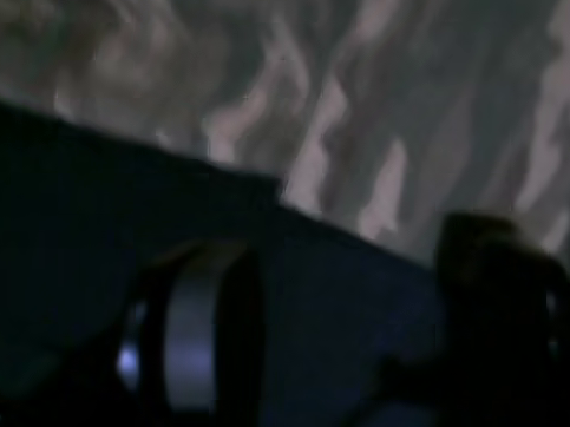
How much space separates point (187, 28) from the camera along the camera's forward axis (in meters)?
0.253

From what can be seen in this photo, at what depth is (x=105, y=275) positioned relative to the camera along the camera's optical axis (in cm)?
25.4

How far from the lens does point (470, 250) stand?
0.707 feet

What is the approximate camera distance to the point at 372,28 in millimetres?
231

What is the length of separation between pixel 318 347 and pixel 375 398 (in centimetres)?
2.7

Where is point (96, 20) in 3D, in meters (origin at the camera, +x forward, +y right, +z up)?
(0.265, -0.070, 0.071)

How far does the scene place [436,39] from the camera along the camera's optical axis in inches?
8.84

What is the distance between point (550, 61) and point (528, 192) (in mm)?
44

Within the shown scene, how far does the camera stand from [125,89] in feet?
0.852

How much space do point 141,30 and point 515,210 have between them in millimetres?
153

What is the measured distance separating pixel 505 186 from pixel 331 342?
0.081 meters

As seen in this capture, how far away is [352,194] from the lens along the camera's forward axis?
0.757ft

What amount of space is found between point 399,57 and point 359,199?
1.99 inches

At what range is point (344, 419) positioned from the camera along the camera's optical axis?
0.220 metres

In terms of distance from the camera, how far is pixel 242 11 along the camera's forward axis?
0.246 meters

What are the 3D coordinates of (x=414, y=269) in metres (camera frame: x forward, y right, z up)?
(0.221, 0.045, -0.020)

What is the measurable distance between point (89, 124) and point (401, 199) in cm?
12.4

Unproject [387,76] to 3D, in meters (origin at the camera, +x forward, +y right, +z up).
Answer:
(0.229, 0.036, 0.047)
